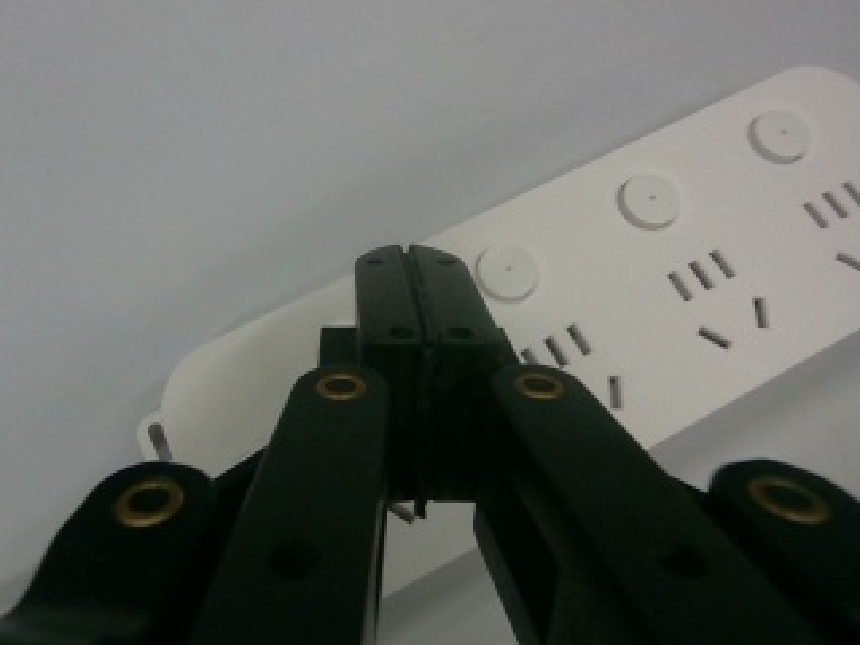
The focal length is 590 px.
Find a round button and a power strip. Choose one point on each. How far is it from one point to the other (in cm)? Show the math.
Round button: at (780, 133), depth ≈ 15.1 cm
Power strip: at (678, 270), depth ≈ 14.2 cm
Offset across the image ≈ 4.9 cm
Depth offset = 15.1 − 14.2 = 0.9 cm
Straight-line distance = √(offset across the image² + depth offset²) = √(4.9² + 0.9²) = 5.0 cm
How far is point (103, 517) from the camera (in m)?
0.059
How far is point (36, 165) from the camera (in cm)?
18.8
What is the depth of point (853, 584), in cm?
5.0
